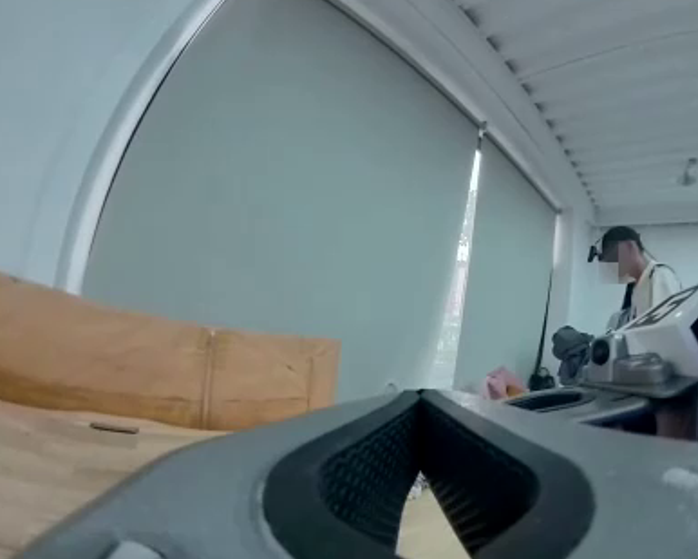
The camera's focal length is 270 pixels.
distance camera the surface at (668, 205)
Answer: 193.3 cm
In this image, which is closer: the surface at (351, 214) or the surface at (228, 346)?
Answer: the surface at (228, 346)
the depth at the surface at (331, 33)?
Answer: 112.2 cm
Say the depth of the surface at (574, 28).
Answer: 92.4 cm
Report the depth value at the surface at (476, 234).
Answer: 178.4 cm
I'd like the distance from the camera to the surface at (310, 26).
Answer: 106.3 cm
